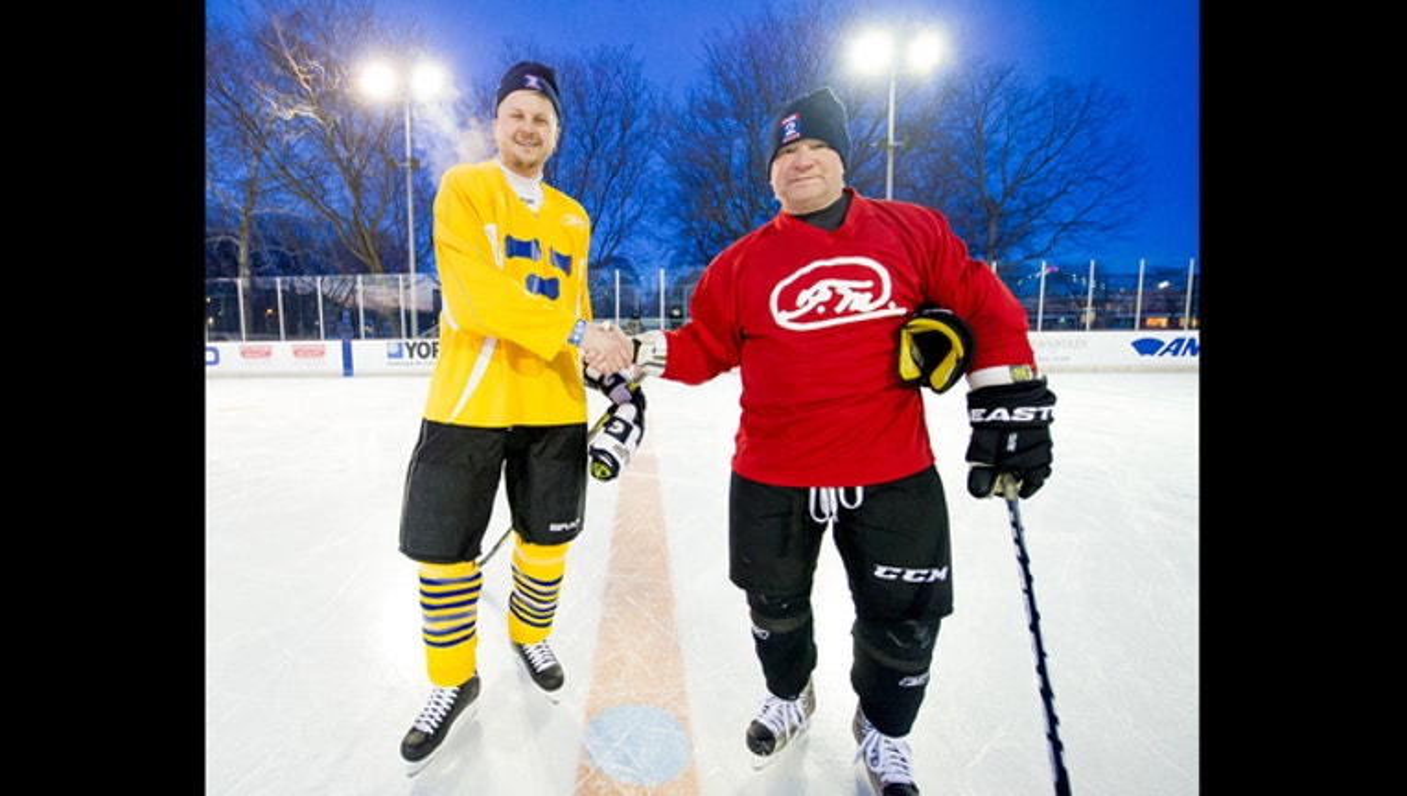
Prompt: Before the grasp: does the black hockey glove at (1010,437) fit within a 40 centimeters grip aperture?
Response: Yes.

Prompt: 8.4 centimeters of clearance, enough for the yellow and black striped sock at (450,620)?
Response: No.

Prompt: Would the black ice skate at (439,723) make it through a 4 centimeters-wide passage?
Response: No.

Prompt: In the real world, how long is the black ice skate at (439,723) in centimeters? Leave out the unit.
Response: 32

